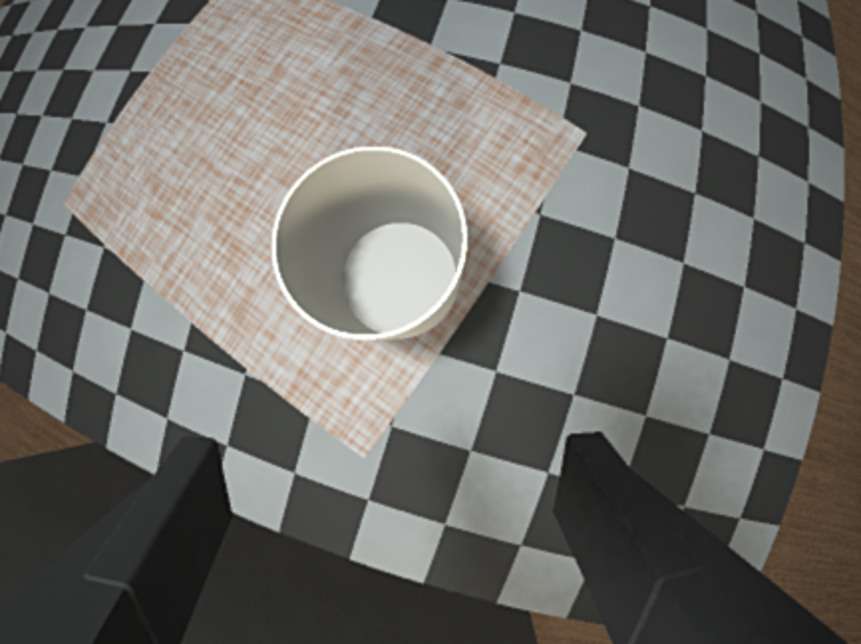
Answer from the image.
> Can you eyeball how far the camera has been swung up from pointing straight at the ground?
5 deg.
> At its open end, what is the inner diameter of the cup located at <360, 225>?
85 mm.
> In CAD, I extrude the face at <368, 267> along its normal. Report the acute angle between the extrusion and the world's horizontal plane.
90 deg.
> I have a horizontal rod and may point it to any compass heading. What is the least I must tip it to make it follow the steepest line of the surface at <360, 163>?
89 deg.
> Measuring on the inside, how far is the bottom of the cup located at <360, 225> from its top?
120 mm.
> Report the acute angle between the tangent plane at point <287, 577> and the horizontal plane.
90 deg.
